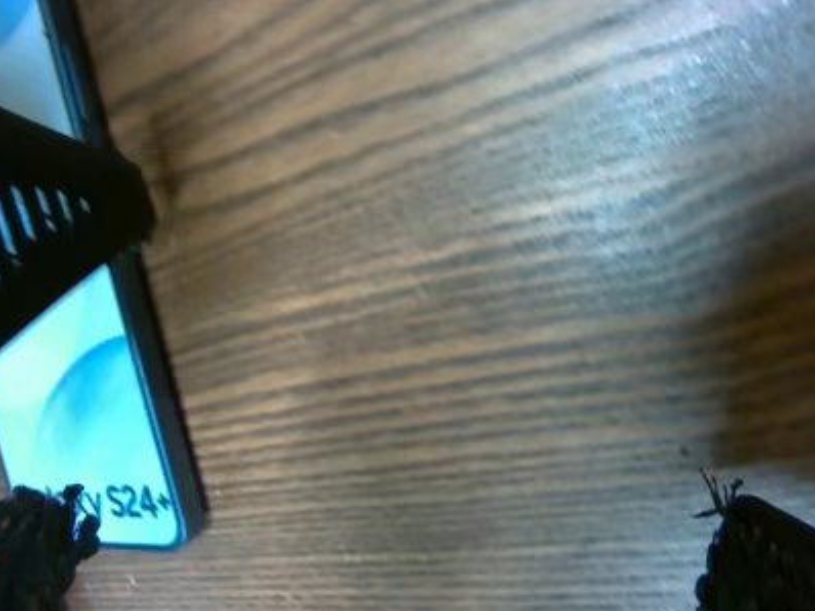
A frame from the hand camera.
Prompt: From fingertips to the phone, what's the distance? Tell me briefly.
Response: Around 4.6 inches, I'd say.

